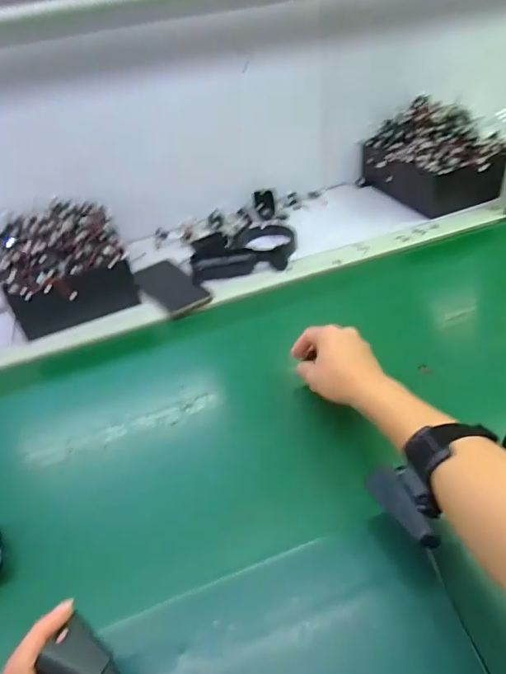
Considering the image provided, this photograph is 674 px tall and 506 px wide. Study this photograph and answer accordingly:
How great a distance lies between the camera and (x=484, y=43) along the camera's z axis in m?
0.81

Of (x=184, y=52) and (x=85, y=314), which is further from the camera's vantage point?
(x=184, y=52)

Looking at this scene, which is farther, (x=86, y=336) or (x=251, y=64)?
(x=251, y=64)

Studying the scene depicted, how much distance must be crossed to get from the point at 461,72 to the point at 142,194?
715 mm

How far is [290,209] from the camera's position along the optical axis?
0.95m

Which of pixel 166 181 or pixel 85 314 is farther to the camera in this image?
pixel 166 181

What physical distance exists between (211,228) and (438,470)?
66.2 centimetres

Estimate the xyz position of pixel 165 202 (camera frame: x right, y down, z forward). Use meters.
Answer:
(-0.216, -0.332, 1.183)

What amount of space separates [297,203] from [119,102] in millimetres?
442

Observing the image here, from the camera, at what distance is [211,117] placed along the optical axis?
3.453 ft

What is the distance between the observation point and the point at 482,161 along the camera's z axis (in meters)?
0.83

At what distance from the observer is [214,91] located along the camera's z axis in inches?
40.27

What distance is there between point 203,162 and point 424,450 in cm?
94.5

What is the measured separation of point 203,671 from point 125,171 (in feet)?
3.33

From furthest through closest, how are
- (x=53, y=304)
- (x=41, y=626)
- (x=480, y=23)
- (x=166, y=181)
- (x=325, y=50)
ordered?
(x=166, y=181) → (x=325, y=50) → (x=480, y=23) → (x=53, y=304) → (x=41, y=626)

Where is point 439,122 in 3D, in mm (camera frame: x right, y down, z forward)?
(345, -397, 888)

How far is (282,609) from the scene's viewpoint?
40.5cm

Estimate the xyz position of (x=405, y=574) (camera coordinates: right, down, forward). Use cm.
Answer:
(12.7, 19.8, 40.0)

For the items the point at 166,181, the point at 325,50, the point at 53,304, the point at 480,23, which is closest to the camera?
the point at 53,304

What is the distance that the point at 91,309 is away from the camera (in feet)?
2.36

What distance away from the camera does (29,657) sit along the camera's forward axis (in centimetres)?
30.6

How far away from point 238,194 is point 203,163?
108mm

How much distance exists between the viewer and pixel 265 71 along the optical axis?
3.191 ft
